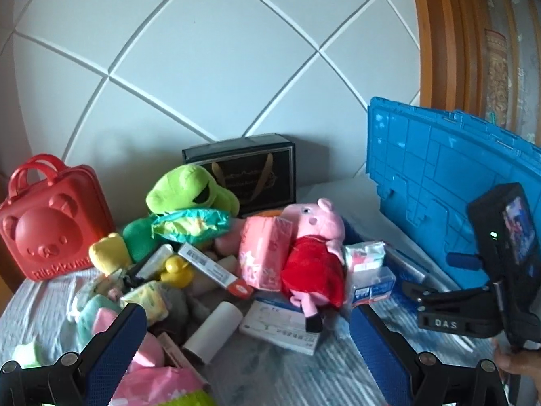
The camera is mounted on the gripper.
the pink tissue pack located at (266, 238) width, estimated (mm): 83
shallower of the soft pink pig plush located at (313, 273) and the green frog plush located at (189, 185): soft pink pig plush
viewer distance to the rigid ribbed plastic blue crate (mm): 348
